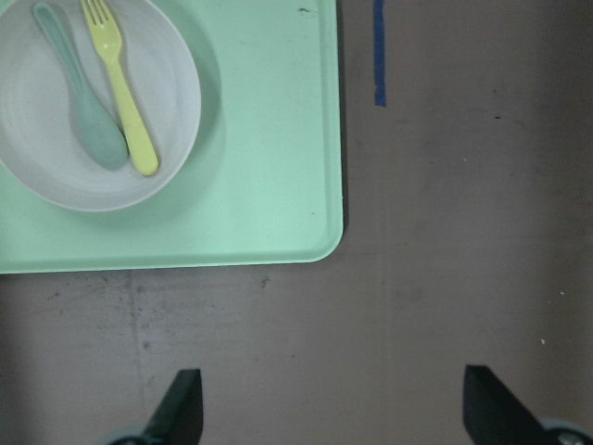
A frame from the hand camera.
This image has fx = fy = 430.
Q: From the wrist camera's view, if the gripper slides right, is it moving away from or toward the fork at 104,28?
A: away from
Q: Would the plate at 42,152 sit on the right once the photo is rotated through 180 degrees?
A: yes
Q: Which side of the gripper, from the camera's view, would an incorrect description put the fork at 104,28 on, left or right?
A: right
